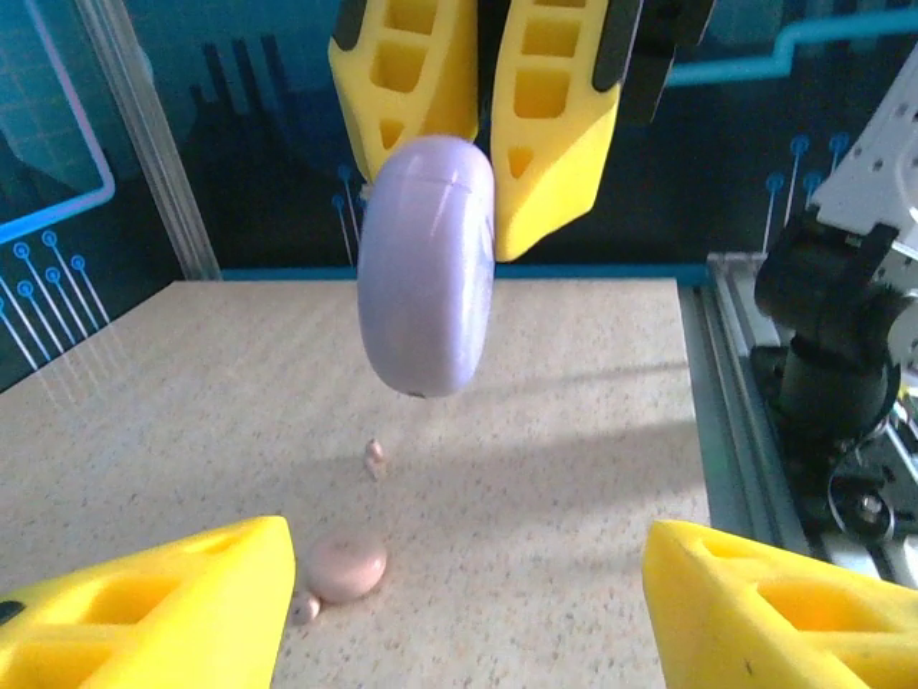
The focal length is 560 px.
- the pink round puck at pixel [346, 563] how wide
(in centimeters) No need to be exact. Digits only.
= 5
